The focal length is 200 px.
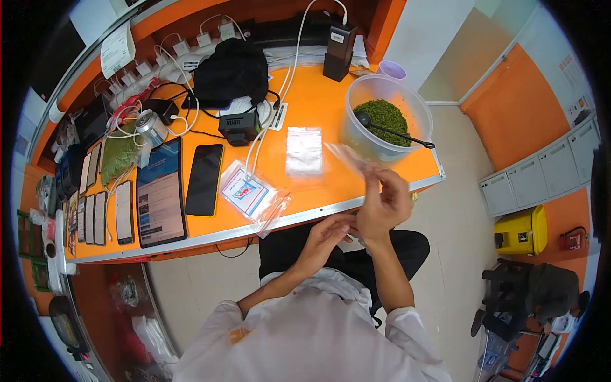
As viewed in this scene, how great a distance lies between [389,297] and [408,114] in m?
0.397

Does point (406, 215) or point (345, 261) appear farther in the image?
point (345, 261)

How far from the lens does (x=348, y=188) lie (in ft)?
1.276

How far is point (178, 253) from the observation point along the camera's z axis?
979 mm

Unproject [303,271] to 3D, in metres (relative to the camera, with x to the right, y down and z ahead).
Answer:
(-0.010, 0.143, 0.337)

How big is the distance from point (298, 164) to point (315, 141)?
0.215ft

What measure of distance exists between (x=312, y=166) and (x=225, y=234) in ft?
0.734

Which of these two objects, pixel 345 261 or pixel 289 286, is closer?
pixel 289 286

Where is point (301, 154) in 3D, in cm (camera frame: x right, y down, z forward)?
(-1.5, -8.0, 39.8)

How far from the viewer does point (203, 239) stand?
35.4 cm

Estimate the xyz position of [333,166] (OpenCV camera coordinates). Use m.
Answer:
(0.049, -0.054, 0.396)

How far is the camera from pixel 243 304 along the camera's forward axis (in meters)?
0.357

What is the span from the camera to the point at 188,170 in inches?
14.82

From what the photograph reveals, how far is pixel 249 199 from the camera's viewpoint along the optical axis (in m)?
0.363

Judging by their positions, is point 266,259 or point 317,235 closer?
point 317,235

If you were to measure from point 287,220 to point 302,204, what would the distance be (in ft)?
0.139

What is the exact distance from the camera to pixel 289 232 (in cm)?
57.9

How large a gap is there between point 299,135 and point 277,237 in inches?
12.90

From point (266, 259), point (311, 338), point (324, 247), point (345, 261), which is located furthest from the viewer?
point (345, 261)

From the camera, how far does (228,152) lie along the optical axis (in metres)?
0.394

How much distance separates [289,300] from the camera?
0.395 meters

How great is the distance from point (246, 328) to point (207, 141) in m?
0.398

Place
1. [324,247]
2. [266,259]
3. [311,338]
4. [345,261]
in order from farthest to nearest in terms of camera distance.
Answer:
1. [345,261]
2. [266,259]
3. [324,247]
4. [311,338]
